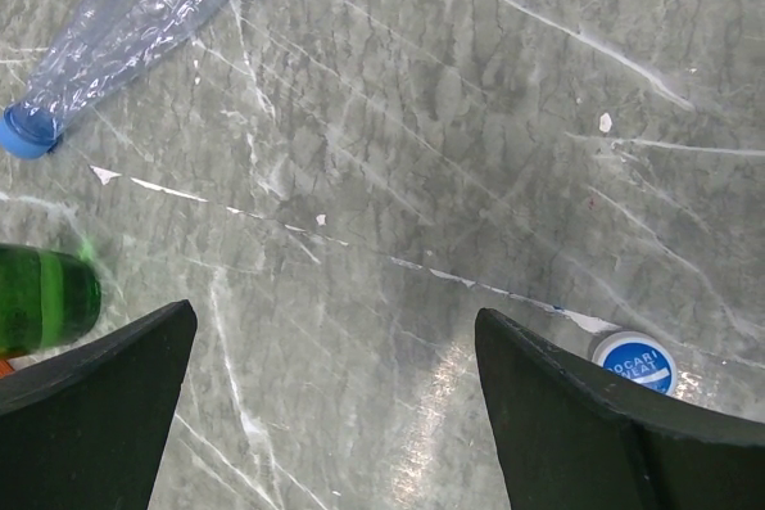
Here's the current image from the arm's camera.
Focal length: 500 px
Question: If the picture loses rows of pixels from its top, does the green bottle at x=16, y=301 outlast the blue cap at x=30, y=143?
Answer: Yes.

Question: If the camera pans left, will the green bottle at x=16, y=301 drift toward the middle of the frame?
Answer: Yes.

